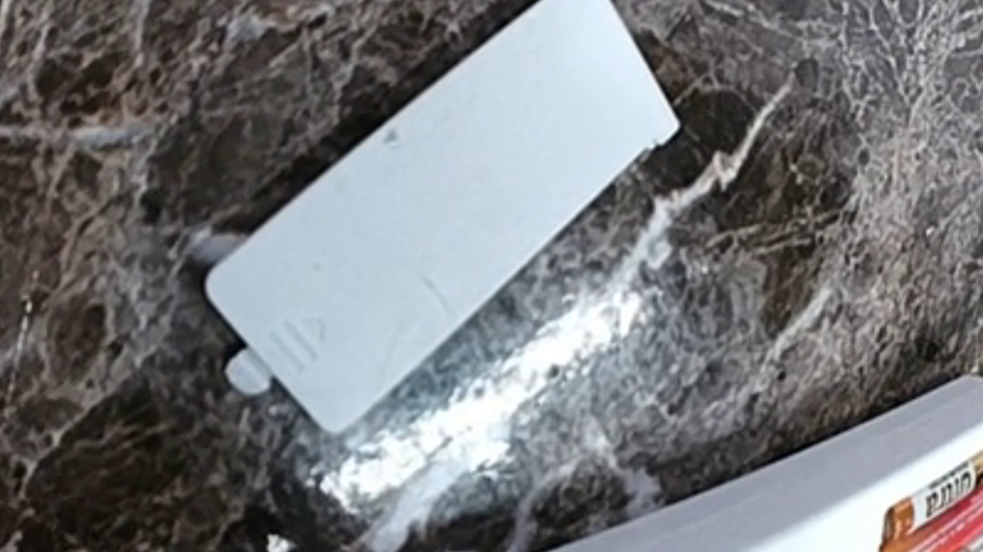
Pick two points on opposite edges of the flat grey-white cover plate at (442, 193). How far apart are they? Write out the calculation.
Actual size ≈ 2.4 cm
Edge pixels: (378, 131), (507, 284)
Apparent size = √((507 - 378)² + (284 - 131)²) = 200 px
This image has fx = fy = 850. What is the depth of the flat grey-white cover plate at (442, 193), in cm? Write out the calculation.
Distance = focal length × actual size / apparent size = 850 × 2.4 / 200 = 10.2 cm
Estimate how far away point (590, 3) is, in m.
0.100
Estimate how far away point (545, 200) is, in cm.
10.1
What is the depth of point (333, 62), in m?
0.090
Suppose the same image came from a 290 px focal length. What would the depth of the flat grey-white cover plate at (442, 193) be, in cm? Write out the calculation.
Distance = focal length × actual size / apparent size = 290 × 2.4 / 200 = 3.5 cm
